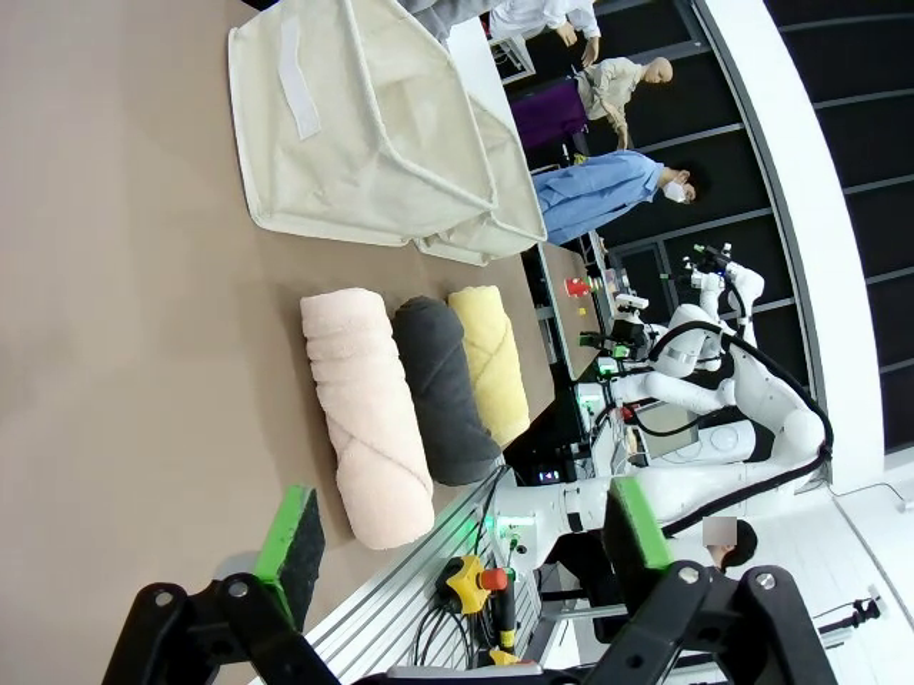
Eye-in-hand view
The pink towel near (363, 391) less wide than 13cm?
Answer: yes
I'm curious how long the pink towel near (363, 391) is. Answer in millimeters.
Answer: 212mm
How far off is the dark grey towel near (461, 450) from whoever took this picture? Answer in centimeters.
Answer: 53.9cm
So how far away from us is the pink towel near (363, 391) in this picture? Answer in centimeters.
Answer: 40.1cm
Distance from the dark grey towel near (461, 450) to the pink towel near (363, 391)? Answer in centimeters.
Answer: 17.5cm
